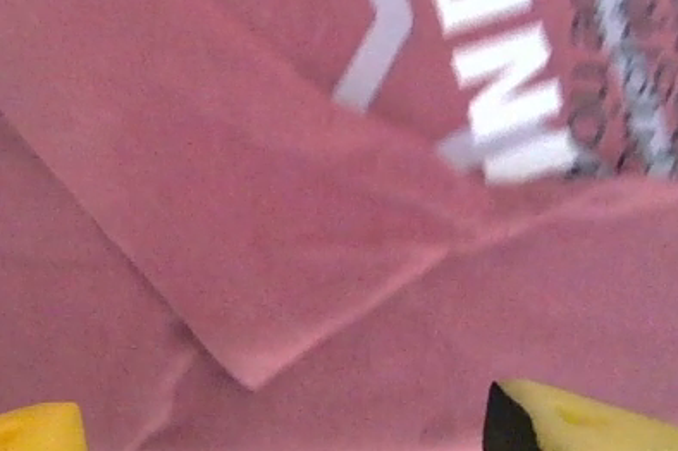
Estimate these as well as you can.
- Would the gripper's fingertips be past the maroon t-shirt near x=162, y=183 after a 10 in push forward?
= yes
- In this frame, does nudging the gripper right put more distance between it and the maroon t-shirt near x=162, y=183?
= yes
